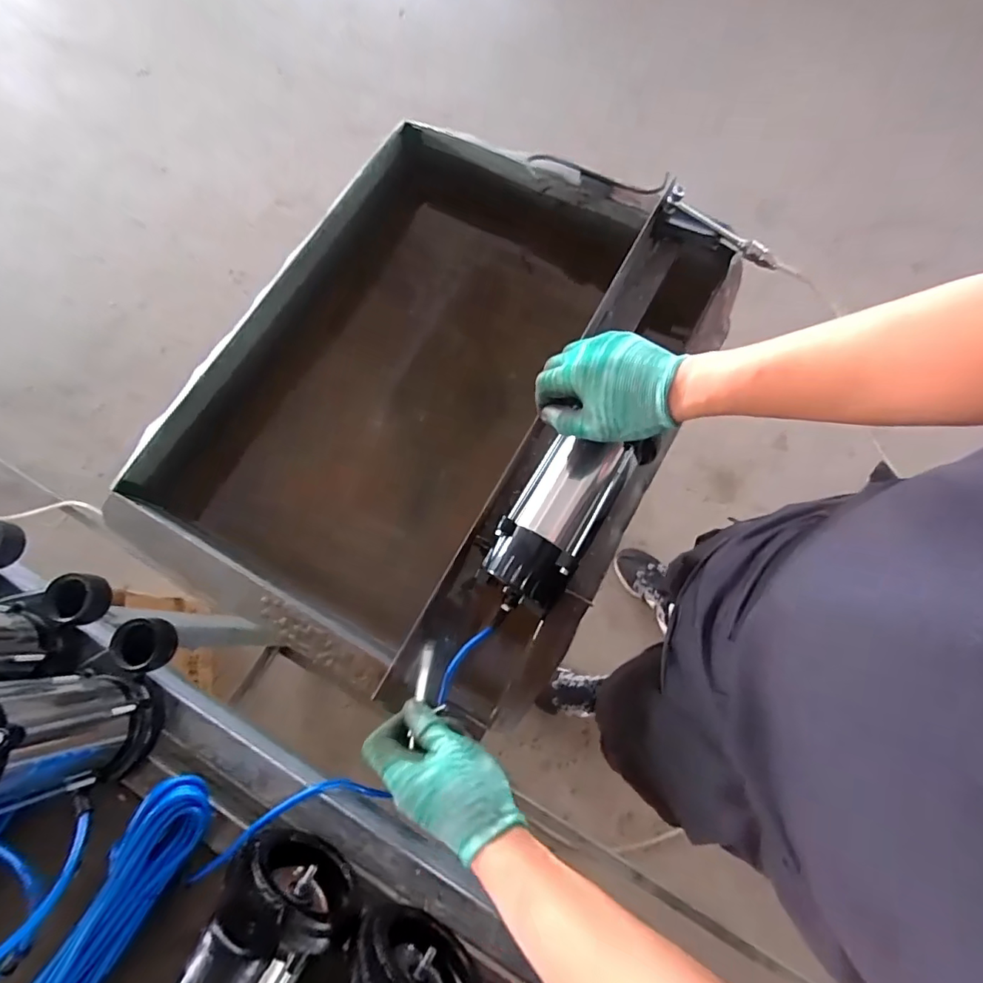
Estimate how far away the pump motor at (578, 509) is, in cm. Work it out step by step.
Endpoints: (653, 437), (536, 606)
Physical size ≈ 22.1 cm
Apparent size = √((653 − 536)² + (606 − 437)²) = 206 px
Focal length ≈ 510 px
Distance = focal length × physical size ÷ apparent size = 510 × 22.1 ÷ 206 = 54.7 cm
